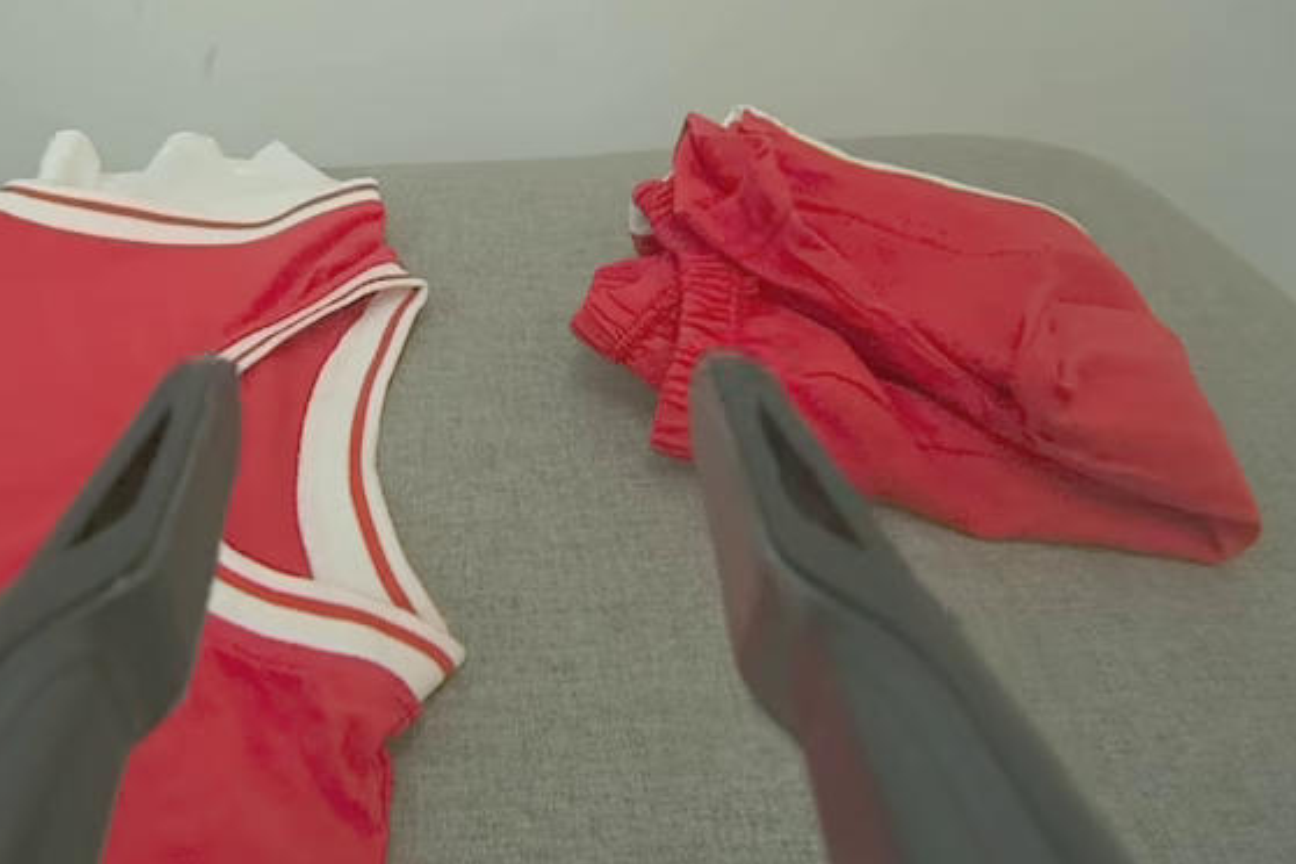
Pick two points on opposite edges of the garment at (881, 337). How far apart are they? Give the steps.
Real span ≈ 16.0 cm
Opposite edges: (633, 258), (1228, 449)
Apparent span = √((1228 - 633)² + (449 - 258)²) = 625 px
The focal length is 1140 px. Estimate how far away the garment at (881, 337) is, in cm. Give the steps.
Depth = focal length · real span / apparent span = 1140 · 16.0 / 625 = 29.2 cm
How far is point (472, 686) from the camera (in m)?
0.25
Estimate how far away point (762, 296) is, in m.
0.31
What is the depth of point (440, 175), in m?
0.47
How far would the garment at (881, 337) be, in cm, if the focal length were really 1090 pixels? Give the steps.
Depth = focal length · real span / apparent span = 1090 · 16.0 / 625 = 27.9 cm
